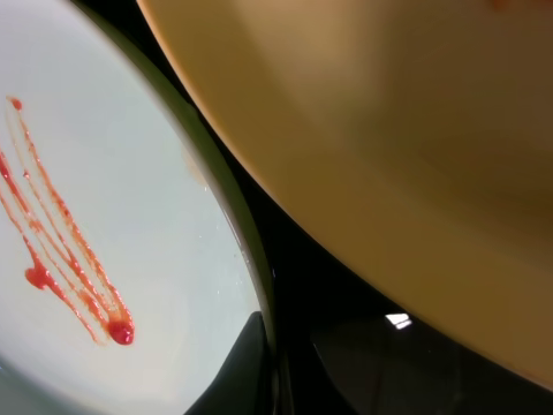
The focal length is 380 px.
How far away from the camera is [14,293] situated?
147 mm

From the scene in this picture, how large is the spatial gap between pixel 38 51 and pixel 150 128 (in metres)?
0.038

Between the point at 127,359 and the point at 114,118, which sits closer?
the point at 114,118

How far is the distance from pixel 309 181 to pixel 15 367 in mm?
175

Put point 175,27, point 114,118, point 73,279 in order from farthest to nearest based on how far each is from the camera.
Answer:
point 73,279
point 114,118
point 175,27

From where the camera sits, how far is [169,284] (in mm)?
114

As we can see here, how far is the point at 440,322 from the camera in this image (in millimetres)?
67

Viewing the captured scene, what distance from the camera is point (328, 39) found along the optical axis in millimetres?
67

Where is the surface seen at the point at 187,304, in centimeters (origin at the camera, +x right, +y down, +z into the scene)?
(-2.7, 3.0, 11.4)

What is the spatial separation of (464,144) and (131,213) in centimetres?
8.7

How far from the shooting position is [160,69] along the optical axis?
90 millimetres

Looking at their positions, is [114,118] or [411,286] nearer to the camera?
[411,286]

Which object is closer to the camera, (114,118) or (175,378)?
(114,118)

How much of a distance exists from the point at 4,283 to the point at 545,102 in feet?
0.600

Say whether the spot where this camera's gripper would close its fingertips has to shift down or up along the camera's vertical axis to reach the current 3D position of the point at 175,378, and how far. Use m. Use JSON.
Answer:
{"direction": "down", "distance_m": 0.026}

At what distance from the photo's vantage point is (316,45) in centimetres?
6.7

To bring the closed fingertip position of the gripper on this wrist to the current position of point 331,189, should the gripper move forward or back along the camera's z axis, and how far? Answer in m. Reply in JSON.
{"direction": "back", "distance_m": 0.025}

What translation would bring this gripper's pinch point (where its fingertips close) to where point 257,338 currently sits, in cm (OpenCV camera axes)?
(-0.2, -0.8, -1.8)

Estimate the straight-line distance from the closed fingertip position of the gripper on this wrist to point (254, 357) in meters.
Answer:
0.027

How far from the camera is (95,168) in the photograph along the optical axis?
106 mm

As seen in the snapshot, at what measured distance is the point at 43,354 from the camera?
15.8 centimetres

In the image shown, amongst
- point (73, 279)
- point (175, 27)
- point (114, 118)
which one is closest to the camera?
point (175, 27)

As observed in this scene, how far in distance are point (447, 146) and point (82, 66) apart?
0.289 ft

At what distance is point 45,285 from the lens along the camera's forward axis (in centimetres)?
13.8

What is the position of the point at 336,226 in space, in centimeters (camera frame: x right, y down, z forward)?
(1.1, 0.4, 7.0)

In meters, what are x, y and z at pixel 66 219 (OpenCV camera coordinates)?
(-0.068, 0.004, 0.119)
